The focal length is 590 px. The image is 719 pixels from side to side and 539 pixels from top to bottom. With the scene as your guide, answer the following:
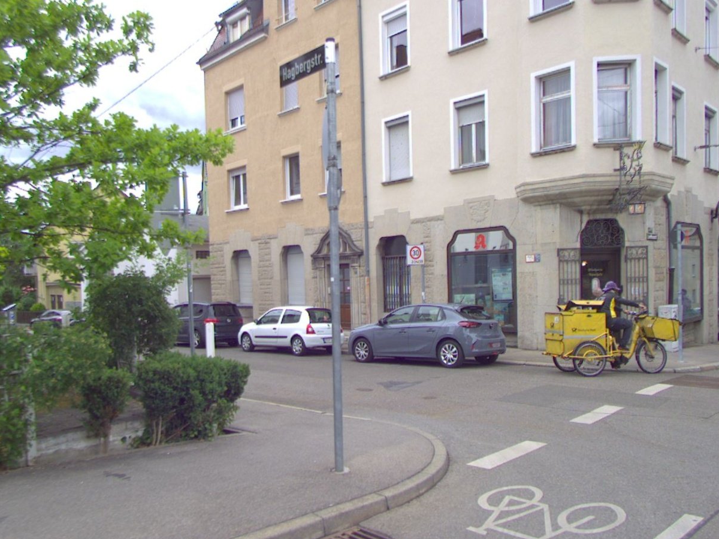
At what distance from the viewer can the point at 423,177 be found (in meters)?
18.4

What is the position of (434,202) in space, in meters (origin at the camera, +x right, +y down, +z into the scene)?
(2.16, -1.89, 18.18)

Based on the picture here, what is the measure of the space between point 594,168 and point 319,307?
26.1 ft

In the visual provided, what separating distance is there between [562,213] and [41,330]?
533 inches

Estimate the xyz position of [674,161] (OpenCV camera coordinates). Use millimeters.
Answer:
(8316, -2747, 17141)

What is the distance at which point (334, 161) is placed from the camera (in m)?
5.09

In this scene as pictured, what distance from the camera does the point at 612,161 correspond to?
14.9m

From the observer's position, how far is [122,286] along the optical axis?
7582mm

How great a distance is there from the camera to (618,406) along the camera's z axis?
28.1ft

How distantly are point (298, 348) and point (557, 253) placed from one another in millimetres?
7305

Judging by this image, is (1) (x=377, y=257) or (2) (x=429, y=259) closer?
(2) (x=429, y=259)

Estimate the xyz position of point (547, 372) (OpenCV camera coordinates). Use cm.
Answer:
(364, 197, 1215)

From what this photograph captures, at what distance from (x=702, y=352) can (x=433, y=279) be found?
6908 mm

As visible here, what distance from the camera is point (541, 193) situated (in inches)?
619

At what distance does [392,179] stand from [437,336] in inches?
274

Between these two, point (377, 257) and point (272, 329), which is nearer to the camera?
point (272, 329)

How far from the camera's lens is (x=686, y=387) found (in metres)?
10.3

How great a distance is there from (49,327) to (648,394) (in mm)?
8534

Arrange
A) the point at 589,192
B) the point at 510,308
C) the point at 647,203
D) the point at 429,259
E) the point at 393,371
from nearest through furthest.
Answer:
the point at 393,371 → the point at 647,203 → the point at 589,192 → the point at 510,308 → the point at 429,259

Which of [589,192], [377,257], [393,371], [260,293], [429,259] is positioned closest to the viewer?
[393,371]

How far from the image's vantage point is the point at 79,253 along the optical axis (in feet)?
18.0

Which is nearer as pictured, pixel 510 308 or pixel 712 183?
pixel 510 308

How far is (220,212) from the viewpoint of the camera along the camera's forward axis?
25547 millimetres
